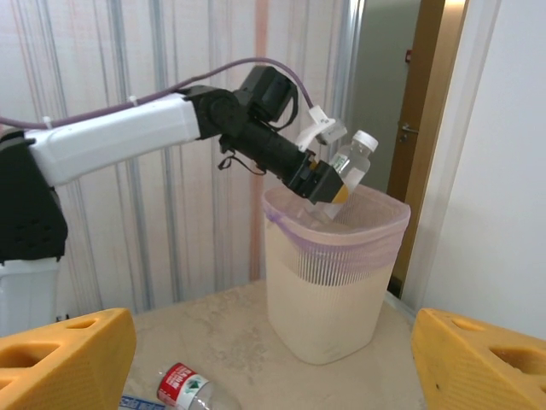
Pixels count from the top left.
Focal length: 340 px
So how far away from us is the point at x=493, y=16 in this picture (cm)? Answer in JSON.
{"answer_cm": 63}
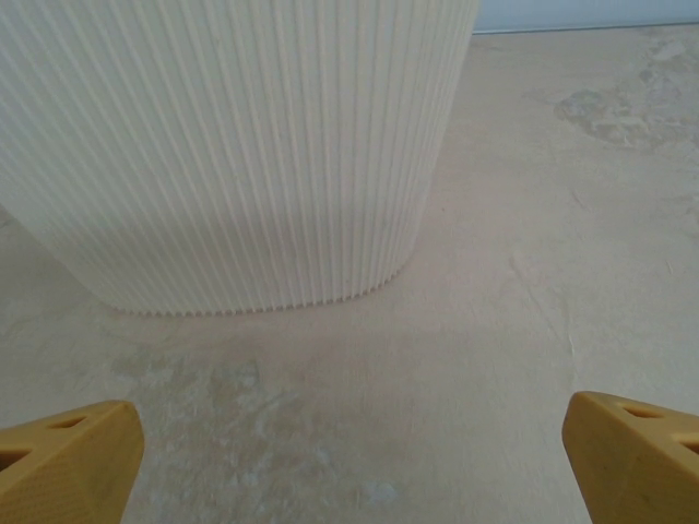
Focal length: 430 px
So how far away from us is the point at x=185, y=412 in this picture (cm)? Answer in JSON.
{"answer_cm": 19}
